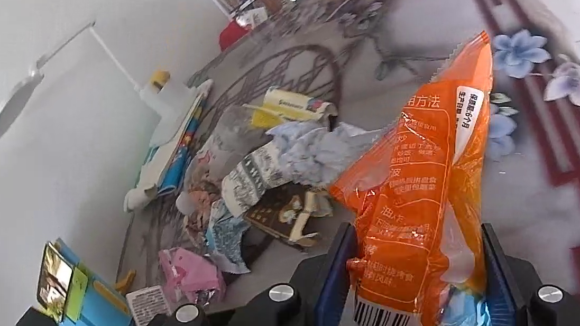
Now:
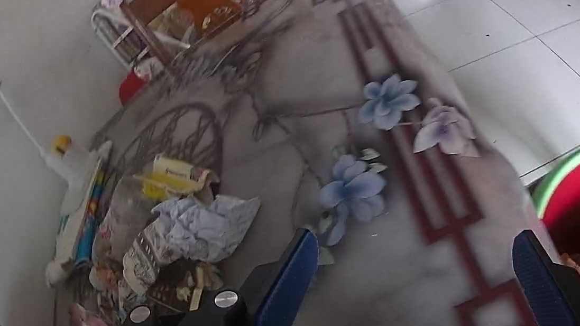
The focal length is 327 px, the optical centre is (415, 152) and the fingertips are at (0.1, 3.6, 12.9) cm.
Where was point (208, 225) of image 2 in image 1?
[329, 149]
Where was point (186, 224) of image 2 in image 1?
[306, 145]
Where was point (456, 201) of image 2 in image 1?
out of view
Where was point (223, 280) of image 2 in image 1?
[333, 210]
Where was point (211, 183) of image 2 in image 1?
[329, 115]
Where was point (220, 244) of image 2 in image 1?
[338, 169]
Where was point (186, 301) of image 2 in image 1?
[289, 225]
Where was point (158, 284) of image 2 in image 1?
[260, 206]
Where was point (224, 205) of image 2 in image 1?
[348, 133]
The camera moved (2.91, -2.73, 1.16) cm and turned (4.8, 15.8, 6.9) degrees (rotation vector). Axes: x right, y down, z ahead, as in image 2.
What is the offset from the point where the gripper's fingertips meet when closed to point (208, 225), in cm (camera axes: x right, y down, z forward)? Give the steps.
In image 1: (329, 149)
Lens distortion: too large to triangulate
Depth by eye: about 21.2 cm
Right of the camera: about -16.0 cm
Down from the camera: about 5.7 cm
Offset = (right, down, depth) - fingertips = (-16.0, 5.7, 21.2) - (0.1, 3.6, 12.9) = (-16.1, 2.1, 8.3) cm
If I closed now, would that point be between the fingertips? no
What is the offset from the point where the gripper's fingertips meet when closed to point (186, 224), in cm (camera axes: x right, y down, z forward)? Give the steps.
In image 1: (306, 145)
Lens distortion: too large to triangulate
Depth by eye: about 20.2 cm
Right of the camera: about -17.7 cm
Down from the camera: about 5.6 cm
Offset = (right, down, depth) - fingertips = (-17.7, 5.6, 20.2) - (0.1, 3.6, 12.9) = (-17.8, 2.0, 7.3) cm
If I closed now, would that point be between the fingertips? no
